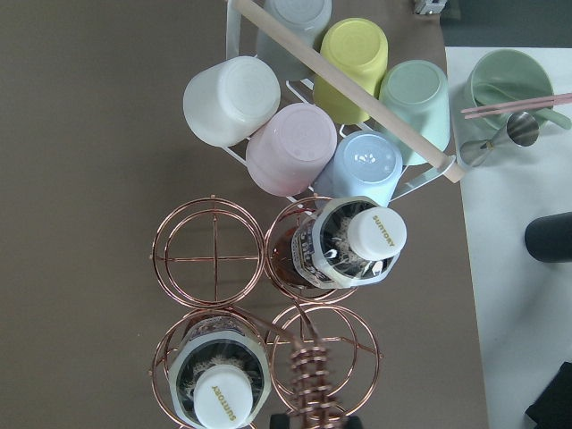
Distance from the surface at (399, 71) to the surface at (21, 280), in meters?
0.441 m
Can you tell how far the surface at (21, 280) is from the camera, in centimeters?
44.8 cm
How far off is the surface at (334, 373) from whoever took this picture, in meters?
0.477 m
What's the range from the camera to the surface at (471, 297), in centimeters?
50.8 cm
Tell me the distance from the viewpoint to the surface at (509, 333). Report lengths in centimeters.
61.3 cm
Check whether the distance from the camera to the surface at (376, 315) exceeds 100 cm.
no
